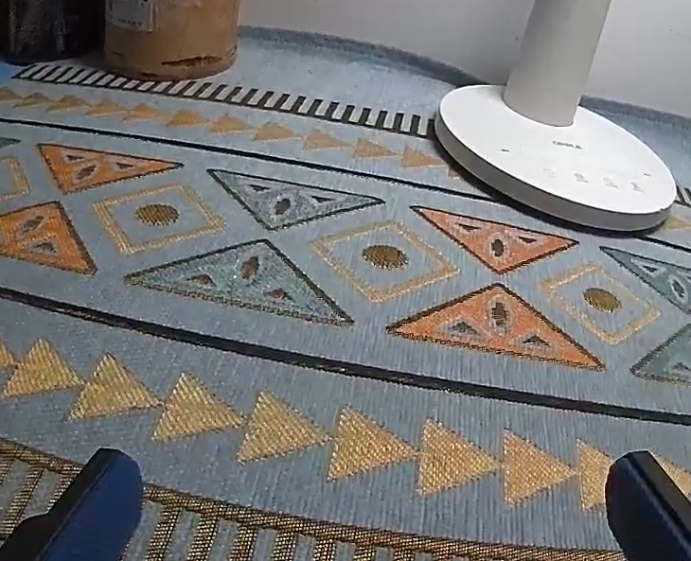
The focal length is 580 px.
the spot at x=56, y=492 camera range: 14.0 cm
the spot at x=656, y=229 depth value: 30.6 cm
camera range to the spot at x=497, y=179: 29.1 cm
